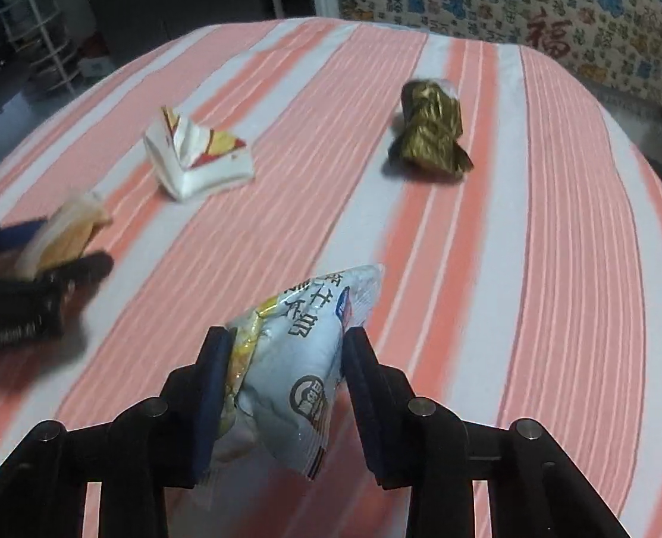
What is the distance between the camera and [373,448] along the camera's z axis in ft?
0.248

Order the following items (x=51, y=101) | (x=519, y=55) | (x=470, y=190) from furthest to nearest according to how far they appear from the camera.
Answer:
(x=51, y=101)
(x=519, y=55)
(x=470, y=190)

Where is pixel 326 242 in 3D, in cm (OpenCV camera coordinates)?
(-0.3, -1.4, 20.2)

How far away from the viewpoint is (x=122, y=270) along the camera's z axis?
0.199 m

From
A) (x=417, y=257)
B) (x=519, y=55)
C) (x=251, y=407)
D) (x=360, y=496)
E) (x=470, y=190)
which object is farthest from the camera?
(x=519, y=55)

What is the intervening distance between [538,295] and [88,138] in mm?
395

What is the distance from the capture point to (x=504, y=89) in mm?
280

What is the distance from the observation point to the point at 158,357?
0.551 feet

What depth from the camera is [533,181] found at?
21.9cm

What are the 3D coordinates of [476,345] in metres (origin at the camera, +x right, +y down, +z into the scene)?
(0.070, 0.037, 0.164)

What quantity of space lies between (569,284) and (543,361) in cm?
5.0

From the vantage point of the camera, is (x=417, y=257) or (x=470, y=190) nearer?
(x=417, y=257)

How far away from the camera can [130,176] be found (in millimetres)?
248

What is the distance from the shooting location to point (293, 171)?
236mm

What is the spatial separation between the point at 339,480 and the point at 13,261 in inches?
10.66

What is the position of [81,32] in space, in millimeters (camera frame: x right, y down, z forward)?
(-1345, -1302, 1366)

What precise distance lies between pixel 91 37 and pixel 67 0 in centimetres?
33.2

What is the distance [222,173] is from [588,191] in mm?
255

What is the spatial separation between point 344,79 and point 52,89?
7.267 ft

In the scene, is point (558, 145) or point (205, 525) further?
point (558, 145)

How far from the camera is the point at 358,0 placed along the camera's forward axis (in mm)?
767

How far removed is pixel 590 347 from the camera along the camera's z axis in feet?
0.503

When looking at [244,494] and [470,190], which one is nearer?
[244,494]
